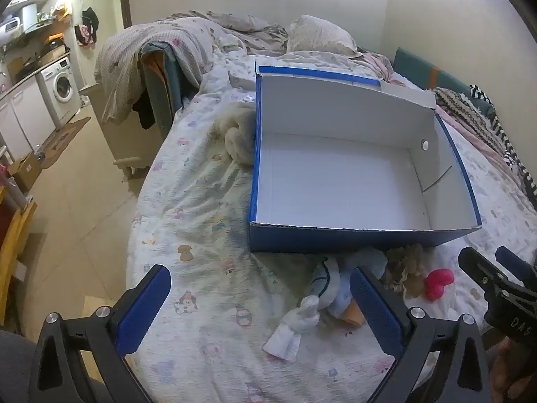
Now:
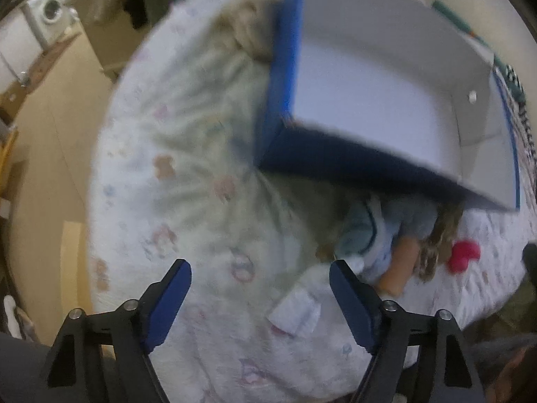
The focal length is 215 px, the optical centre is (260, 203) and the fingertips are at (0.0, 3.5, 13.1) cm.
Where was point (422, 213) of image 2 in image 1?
[373, 260]
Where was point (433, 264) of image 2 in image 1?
[402, 297]
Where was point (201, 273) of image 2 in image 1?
[215, 322]
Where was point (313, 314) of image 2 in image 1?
[295, 342]
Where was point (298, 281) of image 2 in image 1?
[281, 320]
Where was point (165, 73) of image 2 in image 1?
[178, 182]
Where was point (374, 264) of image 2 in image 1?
[334, 302]
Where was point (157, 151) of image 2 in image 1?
[179, 242]
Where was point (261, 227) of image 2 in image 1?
[254, 290]
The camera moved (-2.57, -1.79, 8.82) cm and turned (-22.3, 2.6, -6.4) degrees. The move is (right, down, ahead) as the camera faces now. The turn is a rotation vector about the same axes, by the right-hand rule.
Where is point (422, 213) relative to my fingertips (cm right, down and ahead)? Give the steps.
Match in image 1: (373, 260)
Lens distortion: too large to triangulate
Depth by eye ≈ 15.0 cm
Right of the camera ≈ 14.4 cm
Down from the camera ≈ 0.9 cm
Offset = (right, down, depth) − fingertips = (14.4, 0.9, 15.0) − (0.0, 3.5, 13.1) = (14.4, -2.6, 1.9) cm
Between the fingers? no
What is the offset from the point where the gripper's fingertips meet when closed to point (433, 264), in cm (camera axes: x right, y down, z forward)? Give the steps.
Match in image 1: (402, 297)
Lens distortion: too large to triangulate
Depth by eye ≈ 17.5 cm
Right of the camera ≈ 19.5 cm
Down from the camera ≈ 6.9 cm
Offset = (right, down, depth) − fingertips = (19.5, 6.9, 17.5) − (0.0, 3.5, 13.1) = (19.5, 3.4, 4.4) cm
Between the fingers? no
